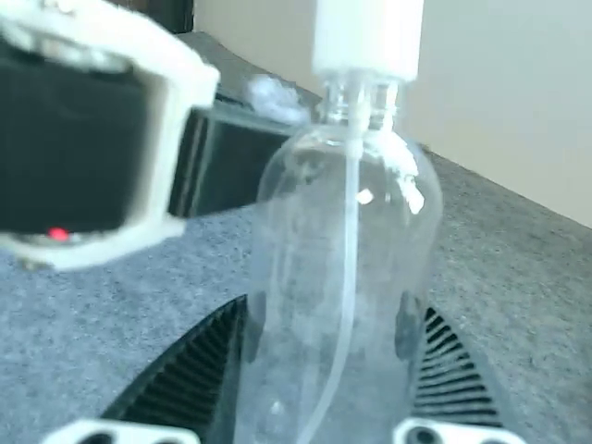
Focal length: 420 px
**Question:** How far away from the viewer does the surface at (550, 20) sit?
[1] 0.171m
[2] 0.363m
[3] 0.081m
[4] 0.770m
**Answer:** 2

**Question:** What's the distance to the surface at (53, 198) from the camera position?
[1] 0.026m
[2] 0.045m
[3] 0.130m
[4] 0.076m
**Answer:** 4

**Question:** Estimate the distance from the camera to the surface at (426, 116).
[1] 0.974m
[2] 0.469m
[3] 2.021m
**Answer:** 2

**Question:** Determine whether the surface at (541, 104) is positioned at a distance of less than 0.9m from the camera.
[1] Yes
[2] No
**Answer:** 1

